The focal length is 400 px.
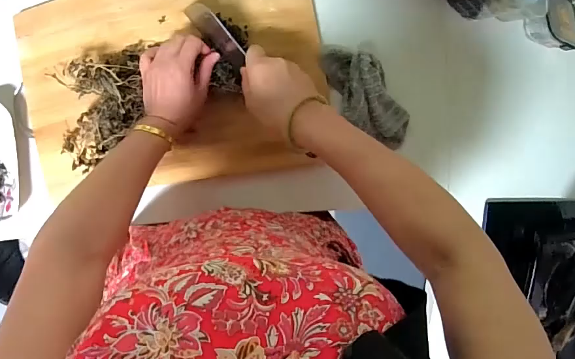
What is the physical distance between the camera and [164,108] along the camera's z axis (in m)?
0.44

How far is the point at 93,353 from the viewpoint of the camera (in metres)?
0.16

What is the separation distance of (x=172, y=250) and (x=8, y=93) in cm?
34.5

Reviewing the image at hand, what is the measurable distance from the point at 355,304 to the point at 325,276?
2.3 cm

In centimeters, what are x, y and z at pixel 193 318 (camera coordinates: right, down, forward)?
(-4.4, 6.7, 18.2)

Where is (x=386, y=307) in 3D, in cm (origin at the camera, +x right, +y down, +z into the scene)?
(5.8, 6.9, 21.5)

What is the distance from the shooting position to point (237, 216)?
427 mm

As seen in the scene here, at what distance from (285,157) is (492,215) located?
391 millimetres

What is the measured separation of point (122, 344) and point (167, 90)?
12.79 inches

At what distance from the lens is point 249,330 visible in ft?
0.61

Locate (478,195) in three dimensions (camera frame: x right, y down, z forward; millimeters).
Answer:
(335, 12, 646)

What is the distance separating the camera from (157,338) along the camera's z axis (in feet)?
0.56

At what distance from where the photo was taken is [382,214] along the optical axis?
0.34 m

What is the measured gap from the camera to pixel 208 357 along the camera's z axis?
0.547ft

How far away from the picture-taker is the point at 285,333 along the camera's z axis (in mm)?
188

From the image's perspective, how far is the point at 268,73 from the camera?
0.41m
